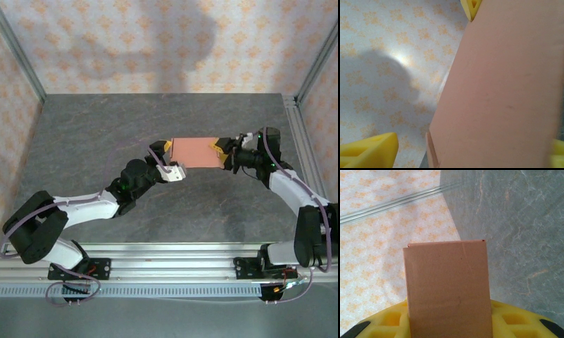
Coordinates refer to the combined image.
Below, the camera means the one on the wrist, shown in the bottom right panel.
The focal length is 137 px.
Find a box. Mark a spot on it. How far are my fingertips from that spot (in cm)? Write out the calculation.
Where the fingertips would meet: at (453, 304), depth ≈ 9.3 cm
Box: at (448, 282), depth ≈ 6.5 cm
Ahead = object depth - fingertip depth = 6.5 - 9.3 = -2.8 cm
Right of the fingertips ≈ -0.3 cm
Down from the fingertips ≈ -2.1 cm
Straight-line distance = √(ahead² + right² + down²) = √((-2.8)² + (-0.3)² + (-2.1)²) = 3.5 cm
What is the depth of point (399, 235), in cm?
81.1
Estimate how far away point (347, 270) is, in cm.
76.1
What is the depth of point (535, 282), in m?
0.303
